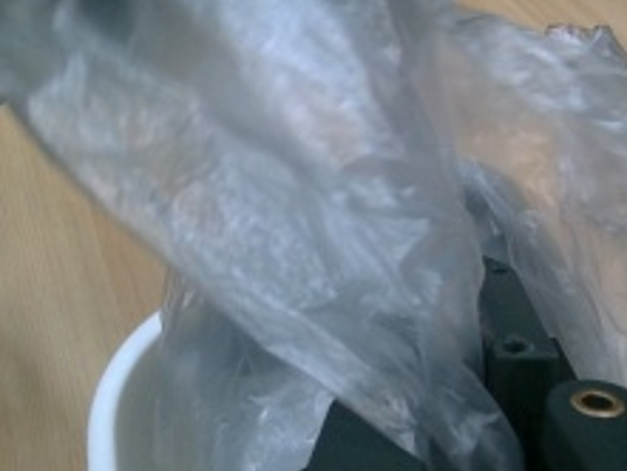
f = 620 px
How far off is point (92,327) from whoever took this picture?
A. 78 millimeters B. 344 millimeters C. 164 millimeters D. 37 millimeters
B
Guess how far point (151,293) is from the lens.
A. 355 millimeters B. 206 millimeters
A
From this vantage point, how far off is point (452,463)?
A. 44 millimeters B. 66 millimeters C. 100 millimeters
B
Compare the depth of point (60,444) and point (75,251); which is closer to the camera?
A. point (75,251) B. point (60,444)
B
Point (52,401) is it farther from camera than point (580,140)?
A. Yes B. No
A
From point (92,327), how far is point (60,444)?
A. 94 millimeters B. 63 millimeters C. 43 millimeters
B
